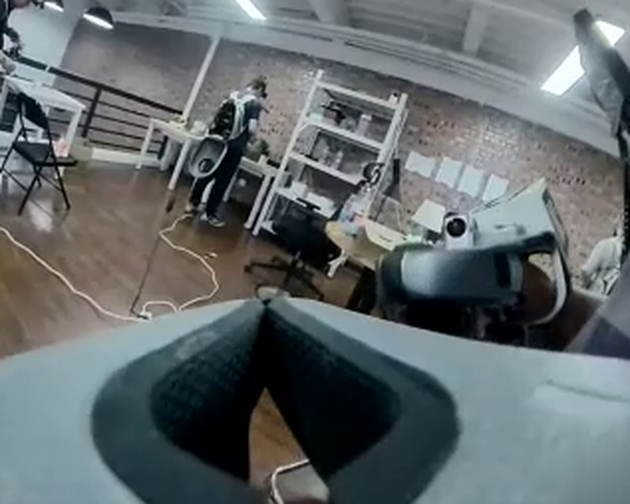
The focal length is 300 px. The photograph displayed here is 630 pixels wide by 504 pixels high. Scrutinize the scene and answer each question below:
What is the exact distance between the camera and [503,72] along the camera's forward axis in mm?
2418

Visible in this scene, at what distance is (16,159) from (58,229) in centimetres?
127.6

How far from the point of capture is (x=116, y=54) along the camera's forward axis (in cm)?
389.4

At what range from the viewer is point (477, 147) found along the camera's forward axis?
9.985 feet

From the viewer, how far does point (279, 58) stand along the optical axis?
11.308 feet

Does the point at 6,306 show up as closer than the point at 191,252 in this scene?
Yes

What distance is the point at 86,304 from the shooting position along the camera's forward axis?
126.7 cm

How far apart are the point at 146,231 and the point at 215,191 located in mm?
869

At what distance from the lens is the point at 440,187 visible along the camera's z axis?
3.233 metres

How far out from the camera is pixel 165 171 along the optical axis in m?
4.064

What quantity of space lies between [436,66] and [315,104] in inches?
57.54

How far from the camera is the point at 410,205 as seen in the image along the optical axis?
11.009 feet

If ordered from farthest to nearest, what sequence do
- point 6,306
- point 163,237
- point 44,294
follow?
point 163,237, point 44,294, point 6,306

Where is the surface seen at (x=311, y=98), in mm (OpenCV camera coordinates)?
(-8, -1587, 2862)

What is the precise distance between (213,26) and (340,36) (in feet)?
7.111

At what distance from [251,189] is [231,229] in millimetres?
944

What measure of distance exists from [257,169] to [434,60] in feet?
7.692

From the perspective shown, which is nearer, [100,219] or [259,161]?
[100,219]

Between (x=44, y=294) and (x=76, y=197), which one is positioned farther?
(x=76, y=197)

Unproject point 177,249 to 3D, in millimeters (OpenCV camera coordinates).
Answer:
(-1051, 15, 2226)

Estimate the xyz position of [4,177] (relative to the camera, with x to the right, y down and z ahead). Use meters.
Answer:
(-2.422, -0.401, 1.604)

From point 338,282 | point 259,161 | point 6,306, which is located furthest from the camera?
point 259,161

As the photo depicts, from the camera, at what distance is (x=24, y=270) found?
1158 mm
